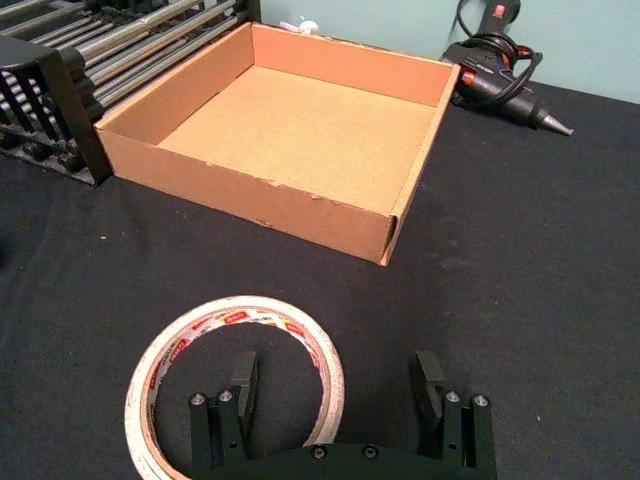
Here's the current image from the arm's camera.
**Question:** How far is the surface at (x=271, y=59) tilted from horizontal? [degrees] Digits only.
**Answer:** 88

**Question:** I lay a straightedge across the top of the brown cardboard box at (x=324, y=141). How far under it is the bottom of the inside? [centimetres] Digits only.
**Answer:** 3.8

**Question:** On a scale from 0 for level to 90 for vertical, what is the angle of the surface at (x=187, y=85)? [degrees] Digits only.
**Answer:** 89

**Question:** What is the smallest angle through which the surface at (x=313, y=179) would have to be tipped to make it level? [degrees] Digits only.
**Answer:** 0

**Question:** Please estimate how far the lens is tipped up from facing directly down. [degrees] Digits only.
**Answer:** 42

